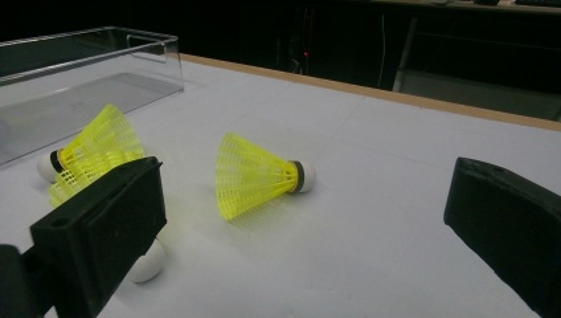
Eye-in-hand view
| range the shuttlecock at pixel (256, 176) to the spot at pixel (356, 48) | 133 cm |
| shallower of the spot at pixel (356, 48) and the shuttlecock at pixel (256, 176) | The shuttlecock at pixel (256, 176) |
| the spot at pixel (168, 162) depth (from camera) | 28 cm |
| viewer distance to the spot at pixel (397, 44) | 127 cm |
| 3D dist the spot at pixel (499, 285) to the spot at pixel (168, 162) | 28 cm |
